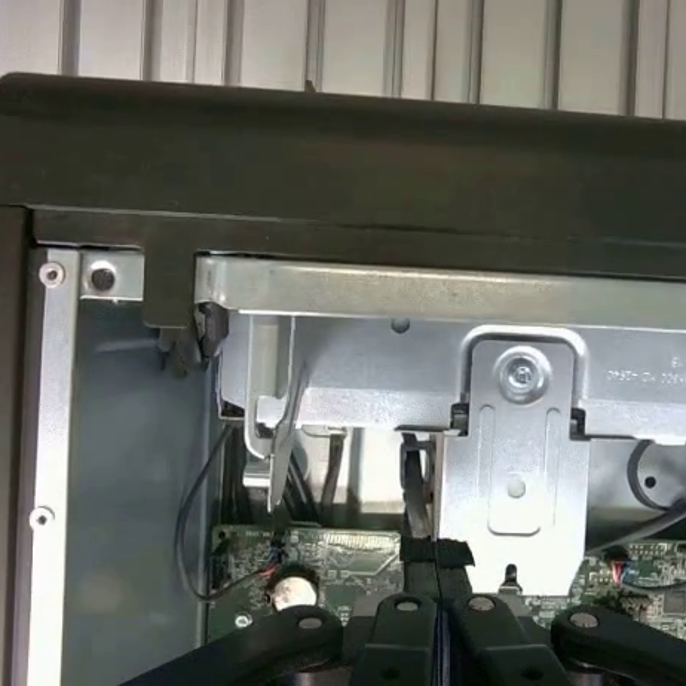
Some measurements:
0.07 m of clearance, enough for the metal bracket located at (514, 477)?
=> yes
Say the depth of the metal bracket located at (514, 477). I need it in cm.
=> 19.5 cm
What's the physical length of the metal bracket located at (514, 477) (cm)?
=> 7.4 cm
